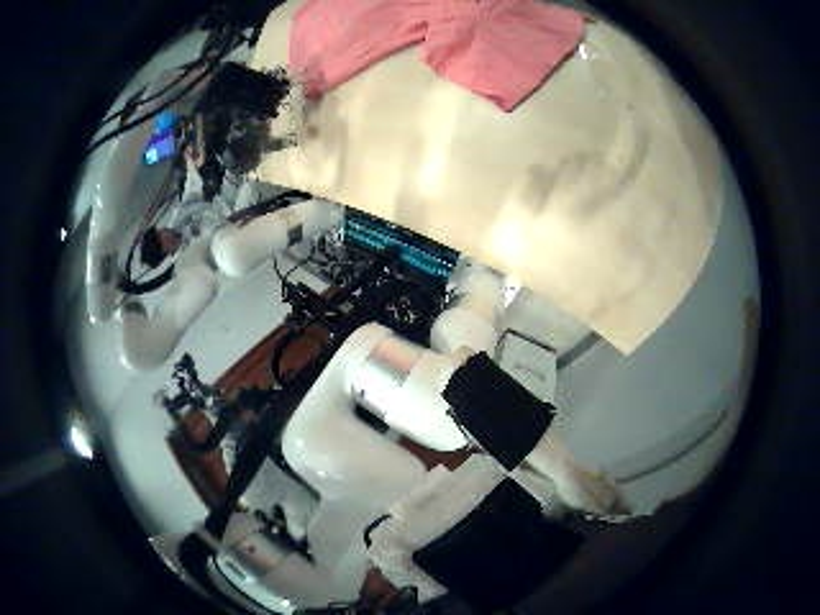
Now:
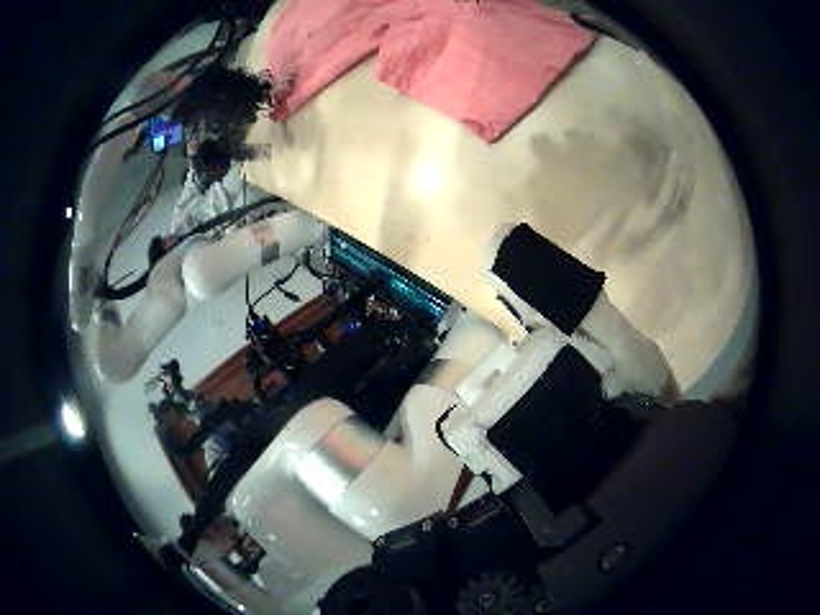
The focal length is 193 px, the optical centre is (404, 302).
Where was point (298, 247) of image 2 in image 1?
[317, 229]
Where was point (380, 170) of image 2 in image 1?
[397, 157]
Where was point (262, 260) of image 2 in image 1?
[288, 239]
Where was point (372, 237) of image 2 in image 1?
[390, 211]
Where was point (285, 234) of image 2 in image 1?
[308, 216]
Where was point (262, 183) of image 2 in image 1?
[276, 179]
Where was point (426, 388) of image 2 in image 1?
[451, 312]
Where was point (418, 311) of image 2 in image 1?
[428, 278]
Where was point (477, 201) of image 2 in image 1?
[473, 174]
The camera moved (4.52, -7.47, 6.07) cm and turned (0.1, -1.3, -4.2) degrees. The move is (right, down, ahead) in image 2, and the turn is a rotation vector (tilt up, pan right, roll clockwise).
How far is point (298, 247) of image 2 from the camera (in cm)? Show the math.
Same point in image 1: (317, 229)
Lens distortion: too large to triangulate
Estimated depth ≈ 40.1 cm
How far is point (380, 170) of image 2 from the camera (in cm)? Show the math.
Same point in image 1: (397, 157)
Lens distortion: too large to triangulate
Estimated depth ≈ 22.6 cm
